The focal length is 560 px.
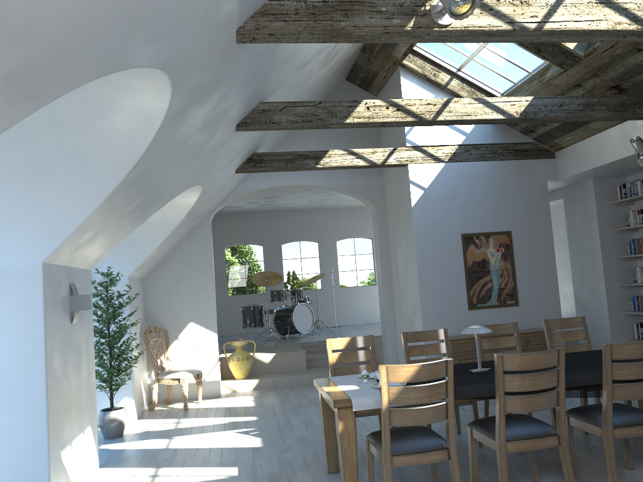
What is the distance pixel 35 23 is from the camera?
1868 millimetres

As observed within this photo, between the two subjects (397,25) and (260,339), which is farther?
(260,339)

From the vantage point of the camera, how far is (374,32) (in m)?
3.57

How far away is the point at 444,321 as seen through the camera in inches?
296

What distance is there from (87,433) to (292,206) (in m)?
8.87

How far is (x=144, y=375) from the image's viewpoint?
7718 mm

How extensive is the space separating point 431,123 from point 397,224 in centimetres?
273

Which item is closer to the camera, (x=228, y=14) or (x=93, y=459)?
(x=228, y=14)

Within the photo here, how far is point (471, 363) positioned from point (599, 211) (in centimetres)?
444

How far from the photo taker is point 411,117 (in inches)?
221

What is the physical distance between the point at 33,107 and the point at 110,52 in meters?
0.40

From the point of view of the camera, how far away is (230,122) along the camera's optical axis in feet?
16.6

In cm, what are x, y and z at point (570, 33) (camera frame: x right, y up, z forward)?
(170, 142, 380)

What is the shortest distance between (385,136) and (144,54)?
6.31 metres

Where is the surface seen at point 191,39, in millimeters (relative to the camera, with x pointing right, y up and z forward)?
(-695, 1078, 2984)

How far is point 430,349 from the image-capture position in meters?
5.43

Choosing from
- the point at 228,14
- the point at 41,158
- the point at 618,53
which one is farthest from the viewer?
the point at 618,53

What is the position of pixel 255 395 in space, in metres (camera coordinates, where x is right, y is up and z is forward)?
(-0.96, -2.25, 8.13)

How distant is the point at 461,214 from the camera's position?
25.3 feet

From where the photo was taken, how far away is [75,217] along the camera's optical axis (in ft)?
12.8

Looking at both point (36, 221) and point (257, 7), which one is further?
point (36, 221)

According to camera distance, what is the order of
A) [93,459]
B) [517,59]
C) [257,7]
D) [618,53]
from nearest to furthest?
[257,7]
[93,459]
[618,53]
[517,59]

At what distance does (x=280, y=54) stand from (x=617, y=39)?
100 inches
